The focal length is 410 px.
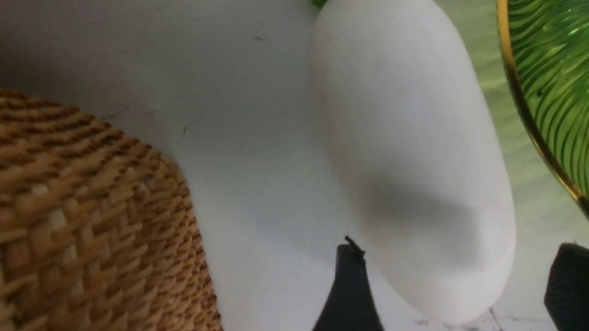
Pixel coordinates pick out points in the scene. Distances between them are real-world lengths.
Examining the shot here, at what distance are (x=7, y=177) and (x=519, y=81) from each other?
5.88 inches

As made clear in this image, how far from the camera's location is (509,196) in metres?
0.145

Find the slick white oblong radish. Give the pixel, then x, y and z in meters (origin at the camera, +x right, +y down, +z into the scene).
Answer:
(405,151), at (0.034, -0.006, 0.133)

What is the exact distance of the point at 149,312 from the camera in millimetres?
125

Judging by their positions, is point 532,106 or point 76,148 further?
point 532,106

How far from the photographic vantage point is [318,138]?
0.594ft

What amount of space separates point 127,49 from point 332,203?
111 millimetres

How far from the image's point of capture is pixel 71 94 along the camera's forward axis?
17.9 cm

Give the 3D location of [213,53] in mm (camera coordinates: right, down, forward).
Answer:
(-37, -51, 182)

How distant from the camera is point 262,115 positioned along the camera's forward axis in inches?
7.12

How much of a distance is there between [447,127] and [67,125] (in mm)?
128

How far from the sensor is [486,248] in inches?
5.44

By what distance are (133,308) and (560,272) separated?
4.62 inches

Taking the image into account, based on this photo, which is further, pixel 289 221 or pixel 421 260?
pixel 289 221

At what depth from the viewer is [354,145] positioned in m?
0.136

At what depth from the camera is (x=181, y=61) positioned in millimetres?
181

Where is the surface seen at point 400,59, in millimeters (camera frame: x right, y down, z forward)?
(33, -36, 134)
